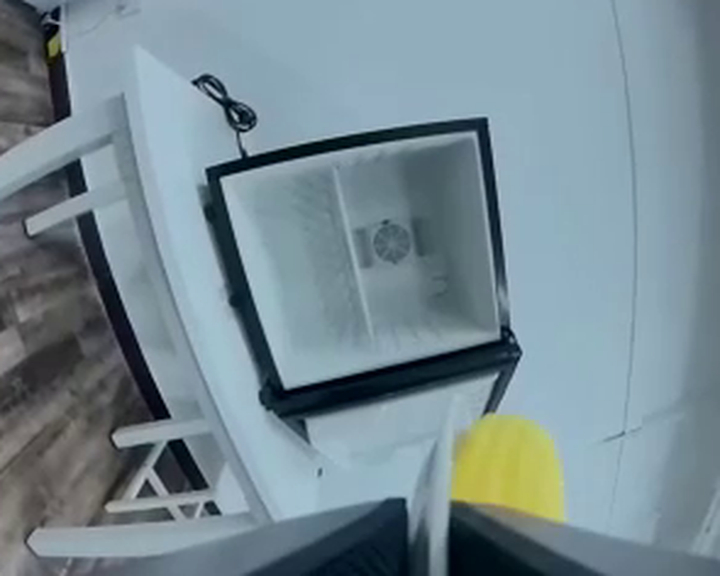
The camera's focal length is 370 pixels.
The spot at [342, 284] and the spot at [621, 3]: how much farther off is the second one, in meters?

by 0.21 m

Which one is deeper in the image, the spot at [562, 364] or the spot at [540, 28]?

The spot at [562, 364], I'd say.

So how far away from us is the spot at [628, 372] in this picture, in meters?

Roughly 1.42 m.

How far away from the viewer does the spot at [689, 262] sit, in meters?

1.28 m, roughly.

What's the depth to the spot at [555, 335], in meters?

That's 1.37 m.

